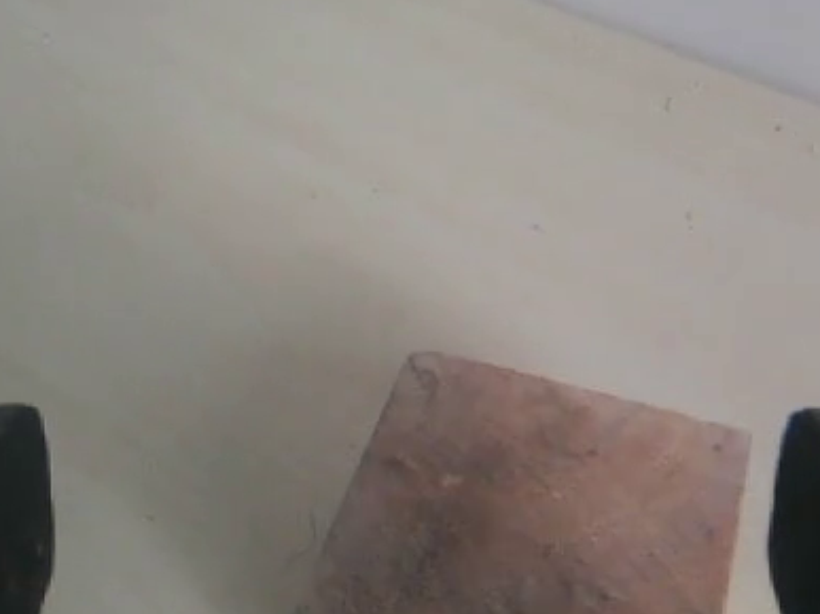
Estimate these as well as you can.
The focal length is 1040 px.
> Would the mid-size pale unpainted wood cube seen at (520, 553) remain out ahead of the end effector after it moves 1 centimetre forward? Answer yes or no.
yes
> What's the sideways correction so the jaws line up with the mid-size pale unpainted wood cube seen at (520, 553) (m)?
0.017 metres to the right, more or less.
